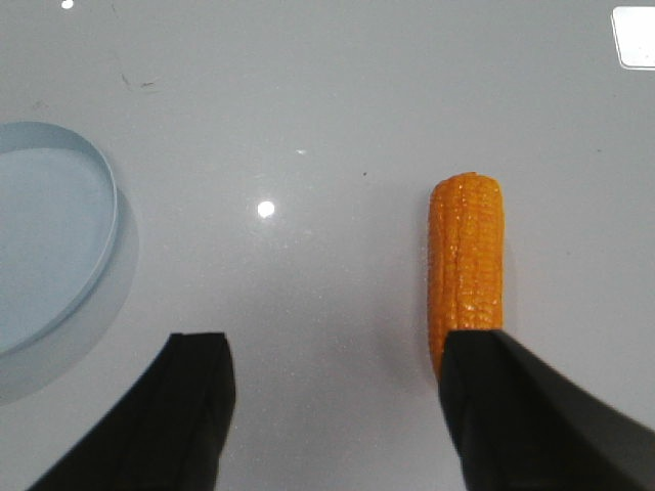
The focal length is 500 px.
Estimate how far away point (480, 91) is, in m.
0.387
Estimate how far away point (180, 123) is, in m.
0.398
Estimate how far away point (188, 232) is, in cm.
35.1
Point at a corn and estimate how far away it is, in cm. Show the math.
Position in the image: (467, 262)
Edge pixels: (428, 273), (504, 274)
Size in pixels = √((504 - 428)² + (274 - 273)²) = 76 px
Real size ≈ 4.1 cm
Distance from the camera = focal length × real size / size in pixels = 500 × 4.1 / 76 = 27.0 cm
